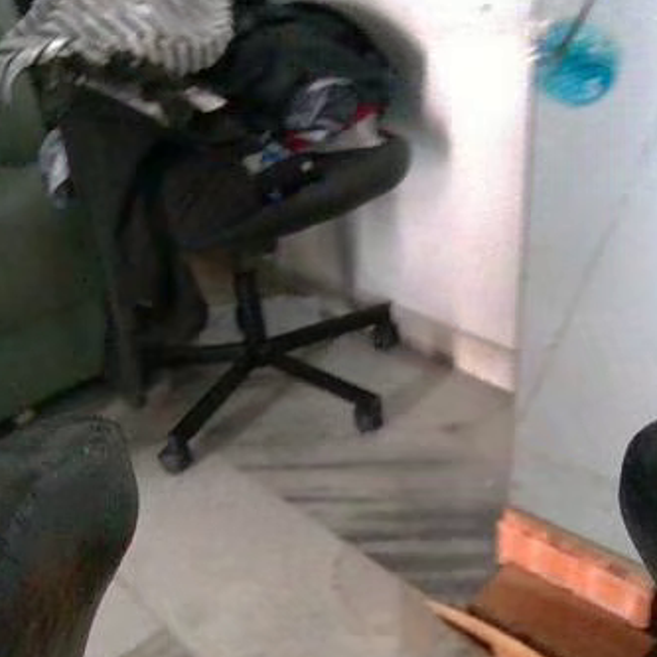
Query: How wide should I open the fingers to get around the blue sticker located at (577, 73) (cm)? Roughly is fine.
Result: 6 centimetres
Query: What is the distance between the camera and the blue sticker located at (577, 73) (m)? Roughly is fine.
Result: 0.63 metres
